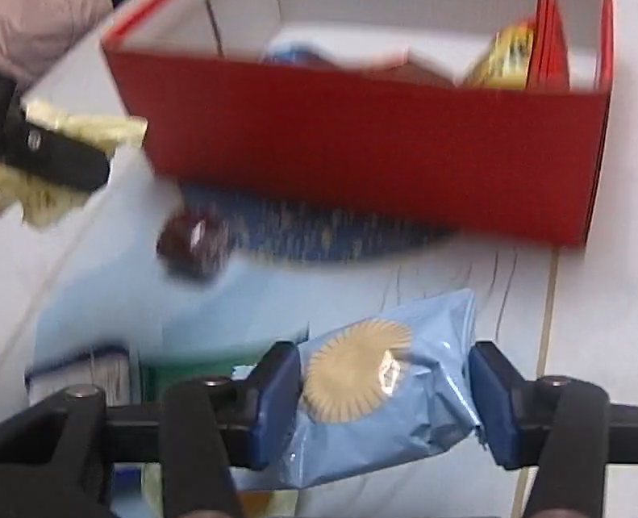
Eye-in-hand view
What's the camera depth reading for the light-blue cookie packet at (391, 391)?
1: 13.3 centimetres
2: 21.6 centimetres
1: 13.3 centimetres
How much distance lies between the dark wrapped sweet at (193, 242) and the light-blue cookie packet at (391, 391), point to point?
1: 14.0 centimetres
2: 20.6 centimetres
2: 20.6 centimetres
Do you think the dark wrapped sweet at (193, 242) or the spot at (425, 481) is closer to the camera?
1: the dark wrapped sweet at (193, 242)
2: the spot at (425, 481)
2: the spot at (425, 481)
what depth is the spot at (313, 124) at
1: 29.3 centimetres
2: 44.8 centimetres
1: 29.3 centimetres
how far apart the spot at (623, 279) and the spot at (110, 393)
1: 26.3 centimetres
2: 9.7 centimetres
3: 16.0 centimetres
1: 26.3 centimetres
